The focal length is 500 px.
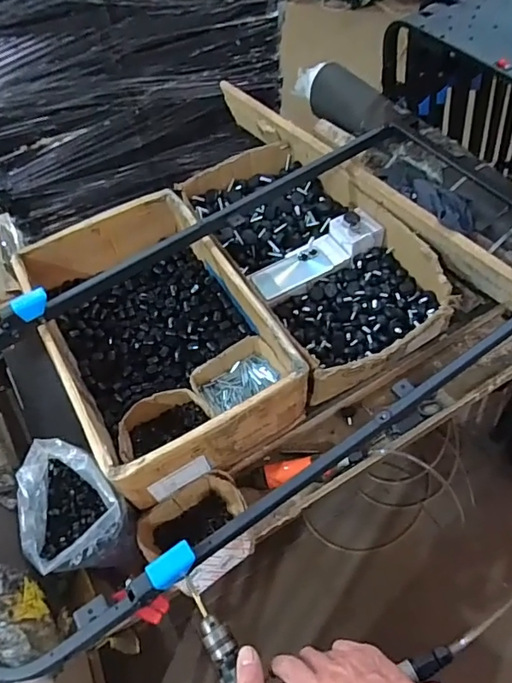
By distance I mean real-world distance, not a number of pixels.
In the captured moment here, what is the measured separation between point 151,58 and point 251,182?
63.4 centimetres

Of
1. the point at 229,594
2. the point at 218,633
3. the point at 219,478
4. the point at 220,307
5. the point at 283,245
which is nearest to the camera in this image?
the point at 218,633

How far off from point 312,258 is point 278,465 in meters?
0.43

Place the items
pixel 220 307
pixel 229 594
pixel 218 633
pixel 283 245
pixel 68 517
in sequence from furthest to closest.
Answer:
pixel 229 594 > pixel 283 245 > pixel 220 307 > pixel 68 517 > pixel 218 633

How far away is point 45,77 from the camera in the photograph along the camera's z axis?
1399 mm

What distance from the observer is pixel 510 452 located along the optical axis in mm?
1520

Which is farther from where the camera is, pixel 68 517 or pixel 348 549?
pixel 348 549

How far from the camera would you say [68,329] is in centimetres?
100.4

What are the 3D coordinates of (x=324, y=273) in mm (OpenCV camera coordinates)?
(142, -140, 1032)

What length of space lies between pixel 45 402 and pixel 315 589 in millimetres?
896

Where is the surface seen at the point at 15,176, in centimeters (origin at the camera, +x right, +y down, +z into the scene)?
(-75.2, -51.6, 157.1)

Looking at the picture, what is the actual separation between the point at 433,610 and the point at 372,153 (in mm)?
1168

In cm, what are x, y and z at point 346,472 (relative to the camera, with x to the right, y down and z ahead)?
(16.2, 23.5, 89.8)

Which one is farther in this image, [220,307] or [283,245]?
[283,245]

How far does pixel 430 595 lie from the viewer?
134.3cm

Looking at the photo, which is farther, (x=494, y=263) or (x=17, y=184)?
(x=17, y=184)

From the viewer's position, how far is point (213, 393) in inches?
36.49

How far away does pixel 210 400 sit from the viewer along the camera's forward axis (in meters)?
0.91

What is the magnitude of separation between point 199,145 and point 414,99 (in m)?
0.81

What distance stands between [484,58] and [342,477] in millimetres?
773

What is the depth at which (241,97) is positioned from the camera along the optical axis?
3.972 ft

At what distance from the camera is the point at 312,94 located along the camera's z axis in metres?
1.26

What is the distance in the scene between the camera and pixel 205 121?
1.69m
